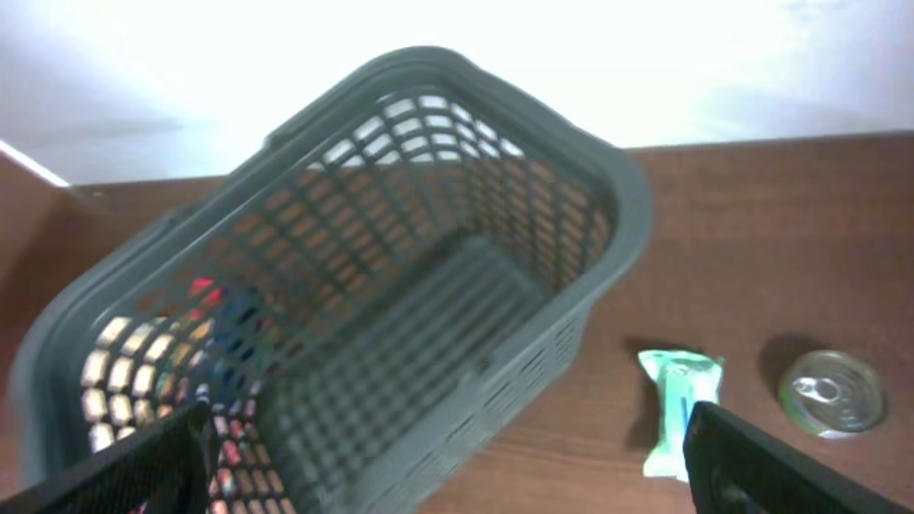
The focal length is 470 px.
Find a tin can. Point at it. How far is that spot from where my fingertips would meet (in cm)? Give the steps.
Where the fingertips would meet: pixel (451, 426), depth: about 9.5 cm
Tin can: pixel (833, 396), depth: about 41.7 cm
Ahead = object depth - fingertip depth = 41.7 - 9.5 = 32.2 cm
Right of the fingertips: about 34.6 cm
Down from the fingertips: about 9.3 cm
Straight-line distance = sqrt(ahead^2 + right^2 + down^2) = sqrt(32.2^2 + 34.6^2 + 9.3^2) = 48.2 cm
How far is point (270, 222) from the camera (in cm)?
44.7
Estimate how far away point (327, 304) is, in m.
0.60
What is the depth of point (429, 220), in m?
0.57
